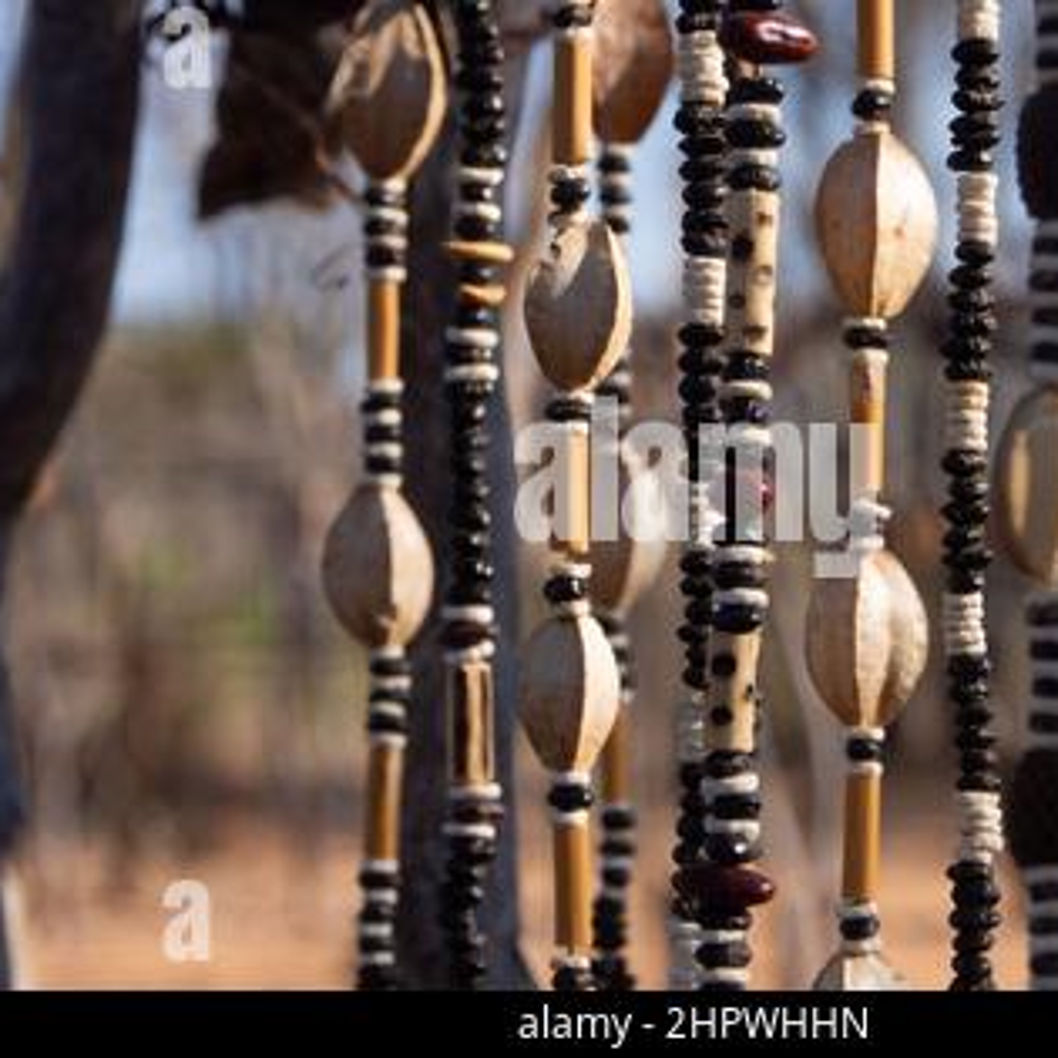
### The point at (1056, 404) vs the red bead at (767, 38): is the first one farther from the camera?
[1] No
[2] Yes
[1]

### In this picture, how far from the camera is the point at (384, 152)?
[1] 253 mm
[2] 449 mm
[2]

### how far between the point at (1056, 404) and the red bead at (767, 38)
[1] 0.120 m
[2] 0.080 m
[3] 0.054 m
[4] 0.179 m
[2]

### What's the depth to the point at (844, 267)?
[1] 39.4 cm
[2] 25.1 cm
[1]

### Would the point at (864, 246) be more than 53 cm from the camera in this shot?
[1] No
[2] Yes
[1]

